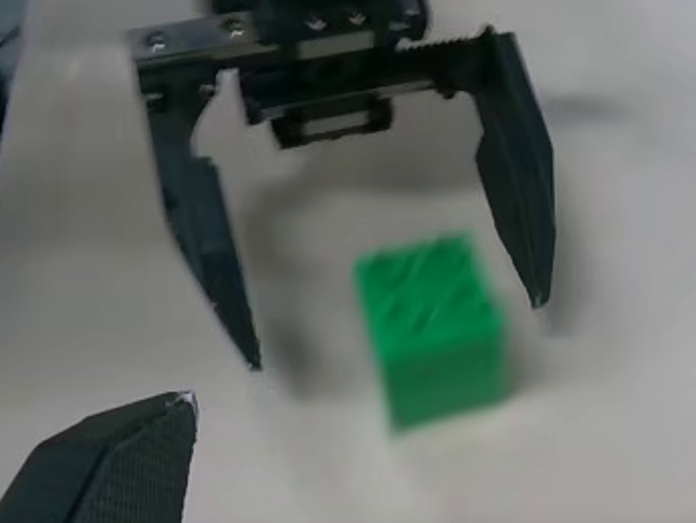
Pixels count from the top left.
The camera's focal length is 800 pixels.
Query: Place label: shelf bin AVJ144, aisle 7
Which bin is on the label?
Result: Bin AVJ144
Query: Depth estimate for the spot at pixel column 545, row 384, please. Roughly is fine.
Result: 0.21 m
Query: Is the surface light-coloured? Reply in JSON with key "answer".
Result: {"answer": "yes"}
Query: how far away is the spot at pixel column 380, row 273 from the camera in this shot
Roughly is fine.
Result: 0.20 m
Query: please estimate depth for the green cube at column 434, row 338
Roughly is fine.
Result: 0.18 m
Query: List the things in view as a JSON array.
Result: ["green cube", "black two-fingered gripper", "dark textured fingertip", "pale surface"]
Query: Compute the depth of the spot at pixel column 497, row 51 in camera coordinates. Roughly is fine.
Result: 0.23 m
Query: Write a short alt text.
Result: A block on a pale surface near the open jaws of a black robotic gripper.
